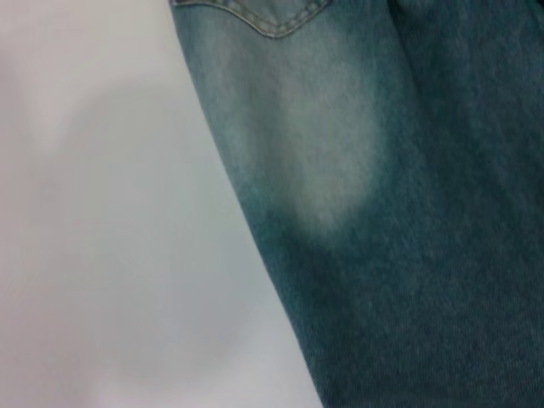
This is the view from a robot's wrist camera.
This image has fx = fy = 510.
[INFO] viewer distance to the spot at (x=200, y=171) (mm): 266
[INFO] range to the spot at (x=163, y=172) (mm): 270
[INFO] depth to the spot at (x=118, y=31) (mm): 325
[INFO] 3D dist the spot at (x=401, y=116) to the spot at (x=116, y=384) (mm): 177
